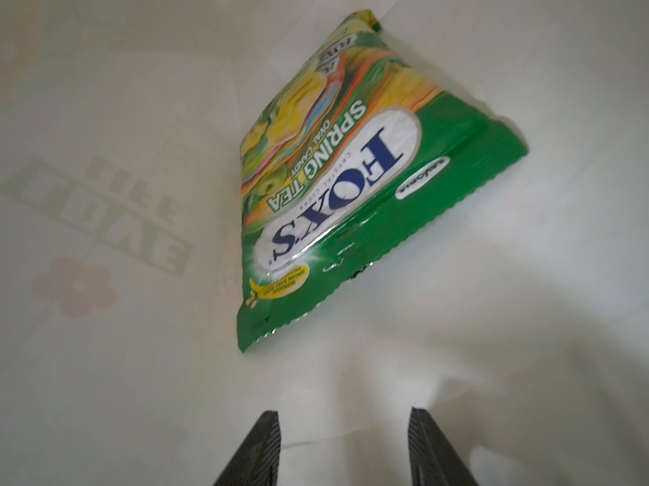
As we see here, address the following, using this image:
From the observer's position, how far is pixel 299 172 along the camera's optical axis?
159mm

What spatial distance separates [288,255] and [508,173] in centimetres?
9.9

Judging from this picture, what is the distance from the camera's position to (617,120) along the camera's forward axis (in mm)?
83

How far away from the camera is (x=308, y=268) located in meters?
0.144

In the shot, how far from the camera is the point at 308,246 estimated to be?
14.4 cm

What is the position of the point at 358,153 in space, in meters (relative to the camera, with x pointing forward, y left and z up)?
(0.133, -0.015, 0.036)

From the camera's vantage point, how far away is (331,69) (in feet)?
0.537

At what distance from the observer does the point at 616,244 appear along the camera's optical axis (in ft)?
0.251

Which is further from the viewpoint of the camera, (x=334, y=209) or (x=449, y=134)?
(x=334, y=209)

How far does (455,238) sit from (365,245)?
36mm

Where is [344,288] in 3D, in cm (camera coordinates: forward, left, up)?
(14.7, -1.0, -2.1)

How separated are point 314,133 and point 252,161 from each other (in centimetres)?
5.5

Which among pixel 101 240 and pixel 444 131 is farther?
pixel 101 240

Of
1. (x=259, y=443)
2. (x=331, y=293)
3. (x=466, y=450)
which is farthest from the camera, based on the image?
(x=331, y=293)

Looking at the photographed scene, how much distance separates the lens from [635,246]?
0.074m

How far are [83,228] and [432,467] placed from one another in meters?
0.167

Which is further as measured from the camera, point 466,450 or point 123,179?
point 123,179

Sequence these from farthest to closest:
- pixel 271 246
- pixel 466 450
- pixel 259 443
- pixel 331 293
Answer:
pixel 271 246 → pixel 331 293 → pixel 466 450 → pixel 259 443

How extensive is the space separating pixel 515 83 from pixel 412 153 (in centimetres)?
4.6

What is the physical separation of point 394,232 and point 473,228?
0.029 meters

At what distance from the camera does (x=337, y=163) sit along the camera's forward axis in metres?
0.141

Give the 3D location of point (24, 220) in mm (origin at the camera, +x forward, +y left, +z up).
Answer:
(134, 123, 9)

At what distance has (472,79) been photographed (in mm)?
129
